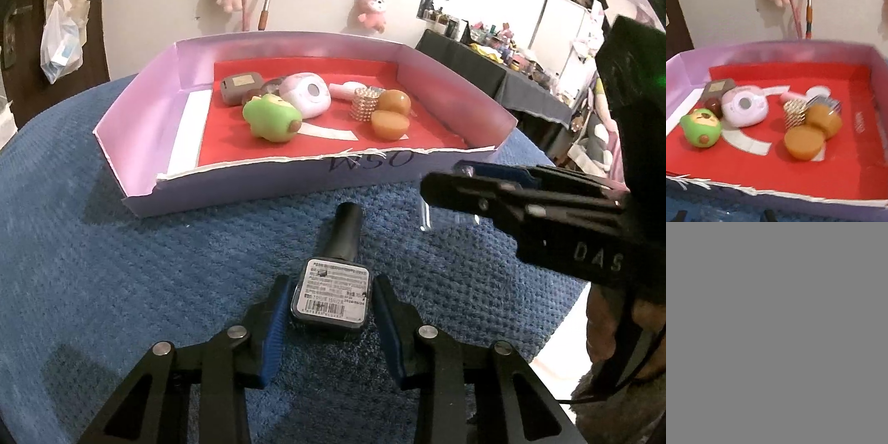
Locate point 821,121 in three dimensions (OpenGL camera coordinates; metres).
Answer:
(0.042, -0.008, -0.195)

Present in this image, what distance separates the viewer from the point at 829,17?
1188mm

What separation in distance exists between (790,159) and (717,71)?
8.34 inches

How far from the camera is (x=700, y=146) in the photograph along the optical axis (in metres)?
0.201

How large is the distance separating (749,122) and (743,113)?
0.041 feet

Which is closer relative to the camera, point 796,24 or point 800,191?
point 800,191

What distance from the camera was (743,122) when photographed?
22.8 cm

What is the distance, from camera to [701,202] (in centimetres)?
15.7

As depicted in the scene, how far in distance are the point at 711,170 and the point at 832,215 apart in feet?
0.389

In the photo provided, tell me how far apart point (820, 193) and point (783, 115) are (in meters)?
0.116

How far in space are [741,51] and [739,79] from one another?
0.046 meters

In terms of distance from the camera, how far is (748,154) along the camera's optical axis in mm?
202

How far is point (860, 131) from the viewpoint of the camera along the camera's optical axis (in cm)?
21.6

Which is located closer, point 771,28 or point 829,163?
point 829,163

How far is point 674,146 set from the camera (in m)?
0.221

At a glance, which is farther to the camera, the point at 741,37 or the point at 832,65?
the point at 741,37

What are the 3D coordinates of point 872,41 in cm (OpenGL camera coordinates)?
(63.4, 47.9, -120.9)

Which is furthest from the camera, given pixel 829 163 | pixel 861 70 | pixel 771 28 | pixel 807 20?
pixel 771 28

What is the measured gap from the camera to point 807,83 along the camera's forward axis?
0.304 meters

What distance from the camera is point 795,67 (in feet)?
1.004

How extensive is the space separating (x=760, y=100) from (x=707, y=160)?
0.088 meters

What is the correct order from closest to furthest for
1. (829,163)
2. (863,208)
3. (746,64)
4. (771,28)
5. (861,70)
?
(863,208), (829,163), (861,70), (746,64), (771,28)

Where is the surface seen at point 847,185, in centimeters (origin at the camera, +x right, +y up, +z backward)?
(6.2, -5.7, -16.0)
